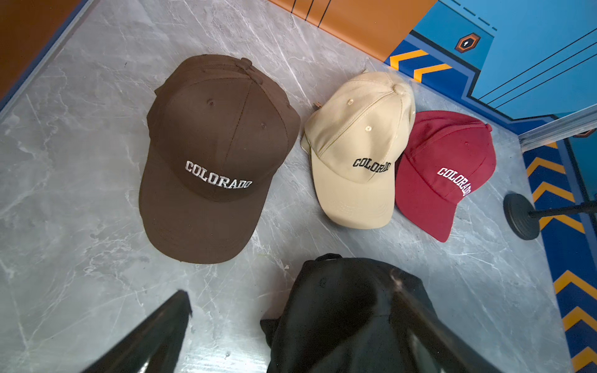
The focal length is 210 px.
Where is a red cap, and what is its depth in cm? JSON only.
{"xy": [446, 166], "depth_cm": 39.3}
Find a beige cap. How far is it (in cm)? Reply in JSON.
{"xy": [355, 137], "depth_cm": 32.1}
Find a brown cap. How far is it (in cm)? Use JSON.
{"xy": [224, 121], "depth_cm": 21.6}
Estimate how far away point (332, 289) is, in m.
0.224
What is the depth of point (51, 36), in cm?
30.2
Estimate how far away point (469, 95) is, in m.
0.625
